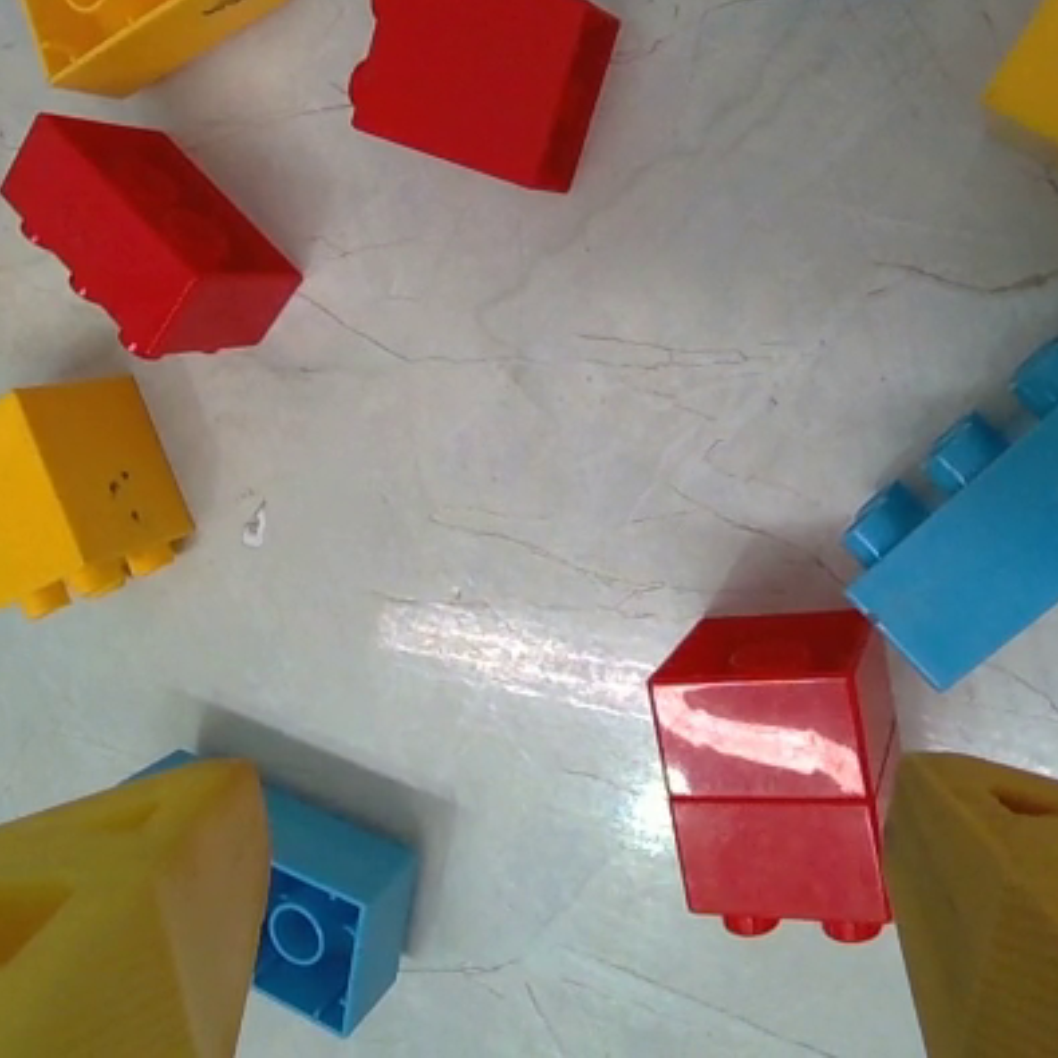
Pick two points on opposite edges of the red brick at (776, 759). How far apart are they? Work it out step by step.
Real size ≈ 4.7 cm
Edges: (767, 614), (787, 919)
Size in pixels = √((787 − 767)² + (919 − 614)²) = 306 px
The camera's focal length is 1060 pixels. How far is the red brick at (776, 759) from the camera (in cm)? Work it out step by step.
Distance = focal length × real size ÷ size in pixels = 1060 × 4.7 ÷ 306 = 16.3 cm
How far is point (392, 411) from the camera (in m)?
0.210
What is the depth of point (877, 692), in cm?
16.5
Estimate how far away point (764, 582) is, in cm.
18.5
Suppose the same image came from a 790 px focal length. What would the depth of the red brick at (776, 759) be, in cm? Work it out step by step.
Distance = focal length × real size ÷ size in pixels = 790 × 4.7 ÷ 306 = 12.1 cm
